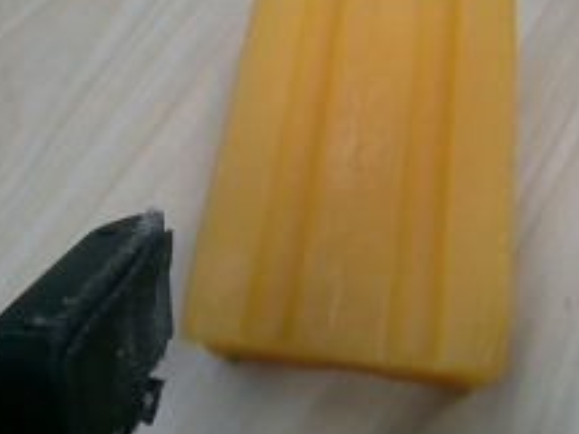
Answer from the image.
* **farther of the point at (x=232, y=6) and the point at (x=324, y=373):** The point at (x=232, y=6)
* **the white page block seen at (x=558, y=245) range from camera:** White page block not found
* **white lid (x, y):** No white lid in view
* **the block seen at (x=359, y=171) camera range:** 14 cm
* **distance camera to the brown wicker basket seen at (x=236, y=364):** Can't see any brown wicker basket
